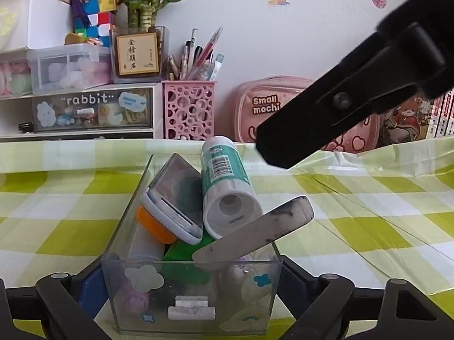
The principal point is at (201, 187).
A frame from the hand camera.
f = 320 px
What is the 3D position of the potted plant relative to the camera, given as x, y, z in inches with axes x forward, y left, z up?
[15.4, 2.9, 8.9]

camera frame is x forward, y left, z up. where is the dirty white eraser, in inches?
[4.4, -0.9, -0.7]

